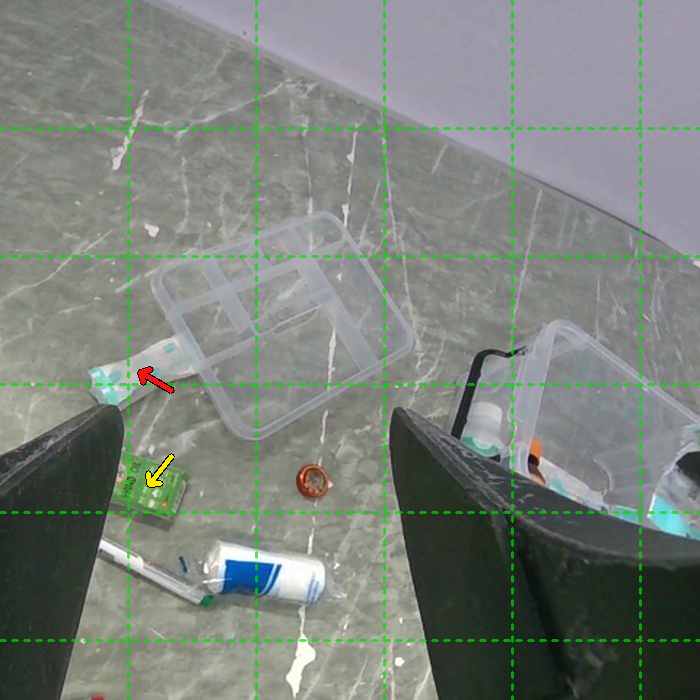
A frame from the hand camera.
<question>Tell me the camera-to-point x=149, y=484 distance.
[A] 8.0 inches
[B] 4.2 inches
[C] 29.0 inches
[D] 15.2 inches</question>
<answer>[D]</answer>
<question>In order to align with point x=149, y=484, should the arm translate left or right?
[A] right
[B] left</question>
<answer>[B]</answer>
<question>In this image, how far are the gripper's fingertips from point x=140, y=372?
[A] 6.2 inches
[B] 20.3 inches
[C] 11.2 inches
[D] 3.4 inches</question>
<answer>[C]</answer>
